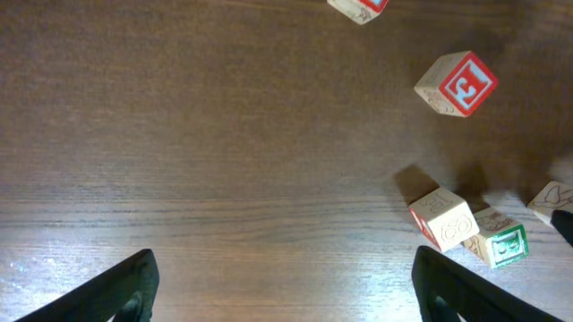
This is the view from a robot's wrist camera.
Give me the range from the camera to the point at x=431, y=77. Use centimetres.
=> Looks like 20 cm.
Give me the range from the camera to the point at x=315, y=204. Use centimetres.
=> Looks like 23 cm.
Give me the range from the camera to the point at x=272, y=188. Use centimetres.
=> Looks like 22 cm.
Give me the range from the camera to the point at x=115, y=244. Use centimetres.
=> Looks like 22 cm.
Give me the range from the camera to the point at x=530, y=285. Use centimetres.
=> Looks like 26 cm.
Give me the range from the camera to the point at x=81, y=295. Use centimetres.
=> Looks like 6 cm.
